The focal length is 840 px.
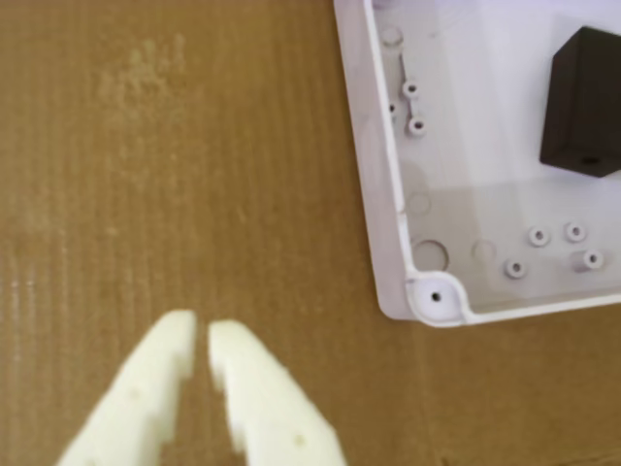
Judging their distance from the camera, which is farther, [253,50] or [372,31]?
[253,50]

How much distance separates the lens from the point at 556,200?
219mm

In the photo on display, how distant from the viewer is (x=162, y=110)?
0.225m

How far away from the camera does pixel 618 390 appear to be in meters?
0.206

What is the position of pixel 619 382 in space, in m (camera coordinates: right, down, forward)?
(0.076, 0.039, 0.207)

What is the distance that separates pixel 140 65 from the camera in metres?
0.229

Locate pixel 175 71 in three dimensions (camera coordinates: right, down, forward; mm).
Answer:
(-38, -42, 229)

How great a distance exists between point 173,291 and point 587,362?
10.5 centimetres

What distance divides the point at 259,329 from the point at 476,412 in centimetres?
5.6

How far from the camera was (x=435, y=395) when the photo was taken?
200 mm

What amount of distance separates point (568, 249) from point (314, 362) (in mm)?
72

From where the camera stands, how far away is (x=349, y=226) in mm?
214

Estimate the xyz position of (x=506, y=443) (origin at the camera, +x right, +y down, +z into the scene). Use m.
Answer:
(0.046, 0.052, 0.198)

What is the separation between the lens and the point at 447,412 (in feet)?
0.652

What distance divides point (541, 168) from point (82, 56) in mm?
128

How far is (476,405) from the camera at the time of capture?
200mm

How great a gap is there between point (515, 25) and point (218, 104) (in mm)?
86

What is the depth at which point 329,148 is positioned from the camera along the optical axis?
0.222m

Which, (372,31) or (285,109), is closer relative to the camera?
(372,31)
